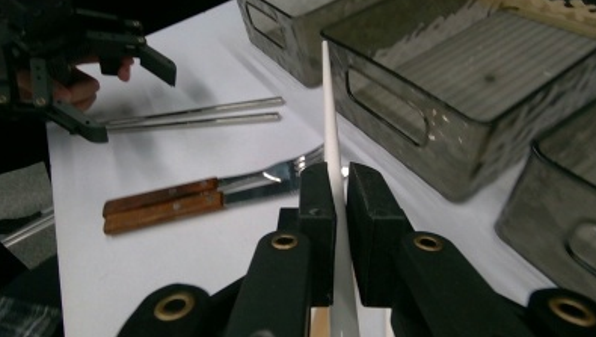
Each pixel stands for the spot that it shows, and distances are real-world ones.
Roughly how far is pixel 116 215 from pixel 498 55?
376 millimetres

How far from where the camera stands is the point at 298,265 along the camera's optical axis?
0.203 feet

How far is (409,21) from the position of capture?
0.304 meters

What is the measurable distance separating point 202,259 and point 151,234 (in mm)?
54

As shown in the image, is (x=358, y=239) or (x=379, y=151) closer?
(x=358, y=239)

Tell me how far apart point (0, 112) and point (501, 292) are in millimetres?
362

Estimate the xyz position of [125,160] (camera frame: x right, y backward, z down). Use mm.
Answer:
(-168, -323, -7)

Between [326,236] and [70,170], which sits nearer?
[326,236]

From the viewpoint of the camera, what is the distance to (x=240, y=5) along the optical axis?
37.8 centimetres

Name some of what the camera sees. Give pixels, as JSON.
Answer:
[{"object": "white chopstick", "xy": [329, 112]}]

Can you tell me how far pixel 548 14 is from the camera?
1.086ft

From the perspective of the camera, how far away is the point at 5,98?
0.808 ft

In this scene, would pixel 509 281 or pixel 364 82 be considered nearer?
pixel 509 281

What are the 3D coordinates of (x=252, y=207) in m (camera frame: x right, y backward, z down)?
(-0.035, -0.256, 0.030)

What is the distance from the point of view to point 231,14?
499mm

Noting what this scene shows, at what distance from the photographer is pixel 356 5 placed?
0.300 m

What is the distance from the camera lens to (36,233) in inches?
47.08

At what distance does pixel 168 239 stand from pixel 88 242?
0.233 ft
